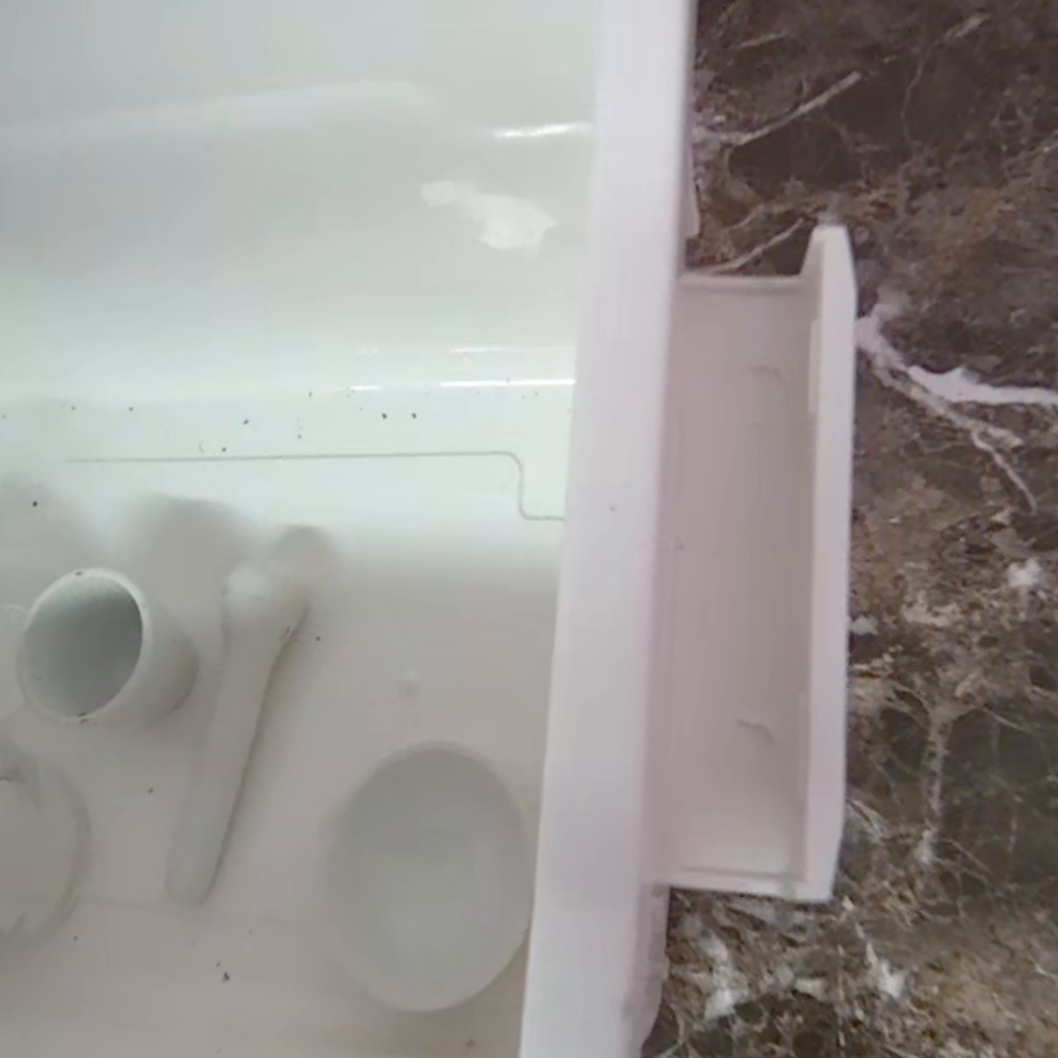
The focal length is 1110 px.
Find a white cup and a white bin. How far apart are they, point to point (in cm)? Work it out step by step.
White cup: at (102, 639), depth ~ 32.8 cm
White bin: at (102, 201), depth ~ 28.3 cm
Offset in the image plane ~ 10.8 cm
Depth offset = 32.8 - 28.3 = 4.5 cm
Total distance = sqrt(offset in the image plane**2 + depth offset**2) = sqrt(10.8**2 + 4.5**2) = 11.7 cm
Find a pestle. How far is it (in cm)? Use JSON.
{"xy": [266, 592], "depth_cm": 33.4}
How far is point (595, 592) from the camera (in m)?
0.144
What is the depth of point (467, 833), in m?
0.294
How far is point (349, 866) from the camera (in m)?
0.302
